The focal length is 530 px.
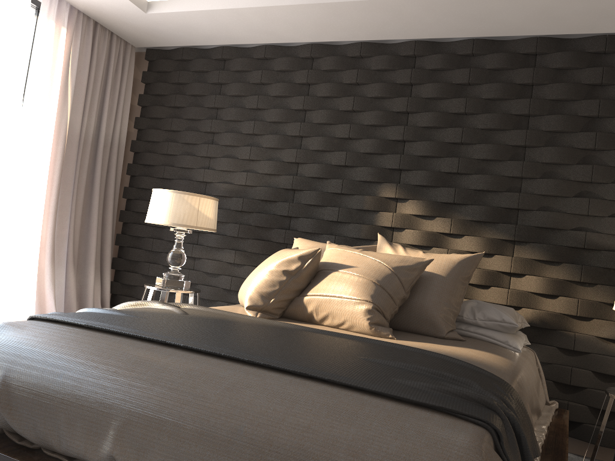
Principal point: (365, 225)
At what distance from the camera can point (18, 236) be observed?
363 cm

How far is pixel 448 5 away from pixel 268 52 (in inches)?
61.2

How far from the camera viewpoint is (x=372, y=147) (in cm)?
365

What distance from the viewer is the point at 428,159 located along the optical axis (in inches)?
139

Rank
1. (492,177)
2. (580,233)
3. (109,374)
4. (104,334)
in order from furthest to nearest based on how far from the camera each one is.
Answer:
1. (492,177)
2. (580,233)
3. (104,334)
4. (109,374)

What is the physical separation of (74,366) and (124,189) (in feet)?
10.2

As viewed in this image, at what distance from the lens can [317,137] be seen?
150 inches

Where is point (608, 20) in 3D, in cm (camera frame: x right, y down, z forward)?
(139, -117, 303)

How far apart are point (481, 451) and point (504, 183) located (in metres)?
2.28

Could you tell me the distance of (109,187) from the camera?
4358 mm

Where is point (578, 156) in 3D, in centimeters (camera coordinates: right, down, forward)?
(128, -41, 318)

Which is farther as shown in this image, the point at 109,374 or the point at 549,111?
the point at 549,111

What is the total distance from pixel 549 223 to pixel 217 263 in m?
2.40

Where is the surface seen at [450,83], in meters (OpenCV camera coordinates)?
(0.57, -0.95, 3.52)

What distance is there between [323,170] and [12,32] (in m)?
2.18

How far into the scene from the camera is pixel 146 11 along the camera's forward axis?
3.80 metres

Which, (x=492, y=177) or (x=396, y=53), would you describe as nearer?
(x=492, y=177)

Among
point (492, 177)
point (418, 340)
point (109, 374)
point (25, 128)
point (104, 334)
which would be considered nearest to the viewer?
point (109, 374)

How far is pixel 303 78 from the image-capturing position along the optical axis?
3912 millimetres

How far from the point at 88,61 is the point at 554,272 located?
367 cm

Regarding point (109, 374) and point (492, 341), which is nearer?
point (109, 374)

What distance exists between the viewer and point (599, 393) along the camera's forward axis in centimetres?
299

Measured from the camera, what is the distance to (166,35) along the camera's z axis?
416 centimetres
